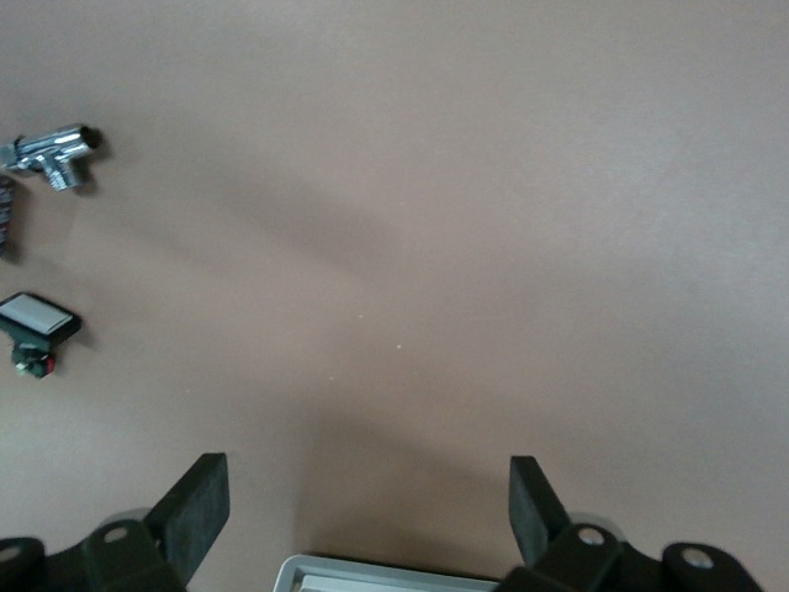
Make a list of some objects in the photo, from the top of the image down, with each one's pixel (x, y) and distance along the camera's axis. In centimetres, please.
chrome metal pipe fitting: [53, 154]; 30.6 cm
small black electronic device: [36, 324]; 34.2 cm

